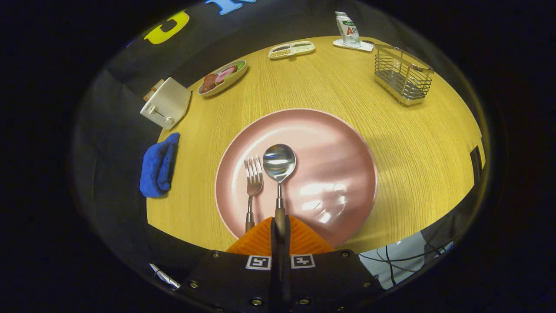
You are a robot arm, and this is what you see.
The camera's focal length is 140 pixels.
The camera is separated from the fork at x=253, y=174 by 7.7 in.
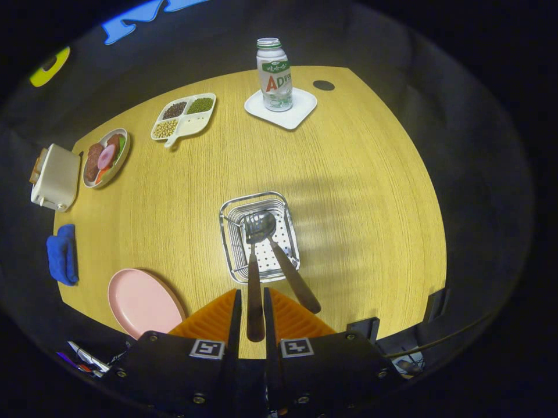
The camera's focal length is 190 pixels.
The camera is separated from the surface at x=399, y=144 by 12.2 in.
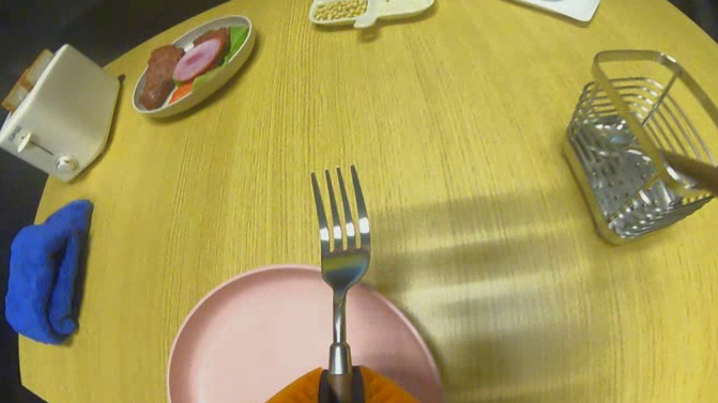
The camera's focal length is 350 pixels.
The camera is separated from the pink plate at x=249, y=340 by 8.8 in.
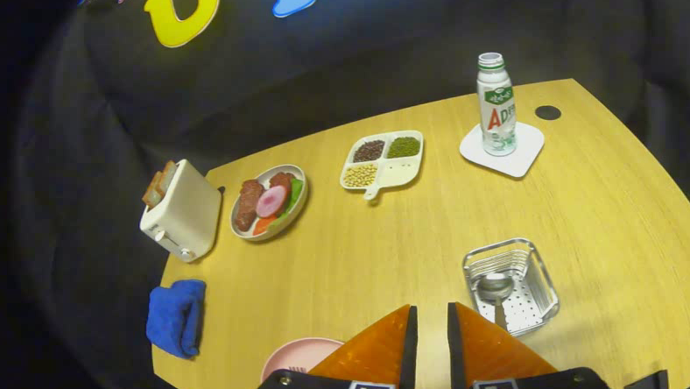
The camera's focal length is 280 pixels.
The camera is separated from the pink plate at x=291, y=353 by 13.0 in.
